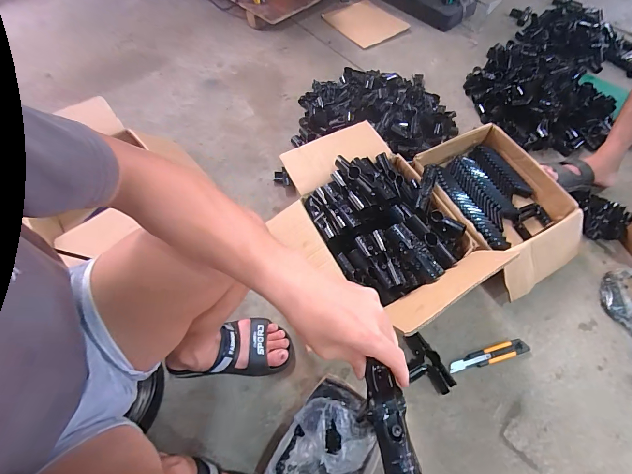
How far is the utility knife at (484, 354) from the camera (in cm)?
73.2
